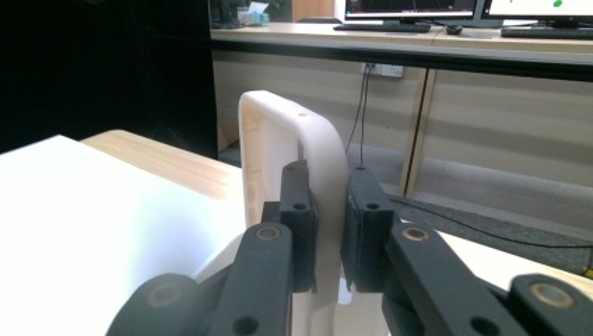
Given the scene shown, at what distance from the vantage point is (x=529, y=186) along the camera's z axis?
4.202 feet

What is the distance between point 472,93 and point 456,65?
1.339 ft

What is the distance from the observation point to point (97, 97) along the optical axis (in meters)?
1.36

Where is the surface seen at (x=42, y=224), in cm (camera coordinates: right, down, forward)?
(-28.4, 6.4, 33.7)

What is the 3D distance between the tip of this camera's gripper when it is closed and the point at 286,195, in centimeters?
3.0

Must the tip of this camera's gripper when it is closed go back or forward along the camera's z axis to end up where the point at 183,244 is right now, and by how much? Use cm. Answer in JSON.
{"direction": "forward", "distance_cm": 19.1}

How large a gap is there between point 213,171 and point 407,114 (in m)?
1.04

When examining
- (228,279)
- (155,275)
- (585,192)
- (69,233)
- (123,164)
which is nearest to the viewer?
(228,279)

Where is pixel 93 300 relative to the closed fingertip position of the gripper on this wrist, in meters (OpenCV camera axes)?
(-0.177, 0.104, 0.137)

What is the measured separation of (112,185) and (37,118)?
1140 mm

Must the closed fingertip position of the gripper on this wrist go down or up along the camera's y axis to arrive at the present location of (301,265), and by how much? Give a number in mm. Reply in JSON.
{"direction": "down", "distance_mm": 19}

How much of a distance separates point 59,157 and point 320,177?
0.55 meters

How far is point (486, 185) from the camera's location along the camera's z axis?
136.9 cm

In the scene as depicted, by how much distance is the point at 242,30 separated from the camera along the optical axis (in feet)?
5.05

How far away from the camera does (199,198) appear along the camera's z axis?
0.37 m

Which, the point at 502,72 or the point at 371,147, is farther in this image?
the point at 371,147

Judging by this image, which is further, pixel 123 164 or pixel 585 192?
pixel 585 192

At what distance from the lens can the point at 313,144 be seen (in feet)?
0.30

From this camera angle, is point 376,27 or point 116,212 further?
point 376,27

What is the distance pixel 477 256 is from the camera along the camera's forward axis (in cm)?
30.4

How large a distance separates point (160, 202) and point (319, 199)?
331 mm

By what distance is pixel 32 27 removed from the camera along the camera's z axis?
1.13 metres

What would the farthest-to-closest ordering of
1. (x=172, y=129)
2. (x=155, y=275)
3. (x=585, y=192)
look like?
(x=172, y=129), (x=585, y=192), (x=155, y=275)

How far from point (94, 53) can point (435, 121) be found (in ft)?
4.87

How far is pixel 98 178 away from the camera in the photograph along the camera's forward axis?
42.0 centimetres

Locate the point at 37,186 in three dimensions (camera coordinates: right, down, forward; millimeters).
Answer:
(-349, 26, 406)

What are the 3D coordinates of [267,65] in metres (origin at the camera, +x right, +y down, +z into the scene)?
(-0.142, -0.512, 1.523)
